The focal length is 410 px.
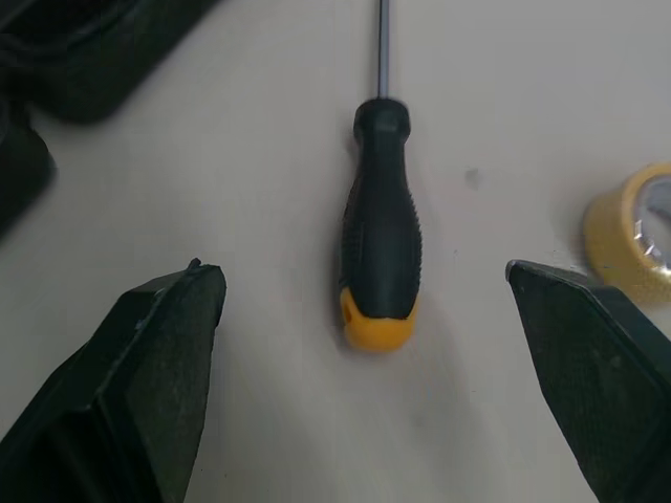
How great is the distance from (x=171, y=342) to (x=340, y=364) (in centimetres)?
5.8

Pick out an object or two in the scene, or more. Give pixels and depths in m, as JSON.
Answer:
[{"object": "loose screwdriver", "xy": [383, 224], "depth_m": 0.109}]

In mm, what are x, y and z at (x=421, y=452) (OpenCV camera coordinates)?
(23, 53, 107)

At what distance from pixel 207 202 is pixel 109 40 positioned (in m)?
0.054

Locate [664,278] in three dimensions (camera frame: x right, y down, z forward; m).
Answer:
(0.095, 0.008, 0.117)

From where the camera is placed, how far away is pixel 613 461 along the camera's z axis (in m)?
0.063

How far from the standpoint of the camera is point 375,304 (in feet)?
0.334

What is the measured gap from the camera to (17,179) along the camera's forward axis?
0.368 ft

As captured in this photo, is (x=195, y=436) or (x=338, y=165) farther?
(x=338, y=165)

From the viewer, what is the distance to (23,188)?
0.114 meters

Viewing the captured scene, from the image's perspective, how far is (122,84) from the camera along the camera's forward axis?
0.126 m

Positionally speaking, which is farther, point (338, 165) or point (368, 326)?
point (338, 165)

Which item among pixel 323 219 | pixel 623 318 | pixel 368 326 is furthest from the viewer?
pixel 323 219

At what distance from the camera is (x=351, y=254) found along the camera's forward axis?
109 millimetres

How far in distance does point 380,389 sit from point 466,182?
7.4cm

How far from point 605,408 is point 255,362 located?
0.082 meters

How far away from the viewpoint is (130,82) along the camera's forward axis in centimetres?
12.8

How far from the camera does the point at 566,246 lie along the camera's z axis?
0.132 meters
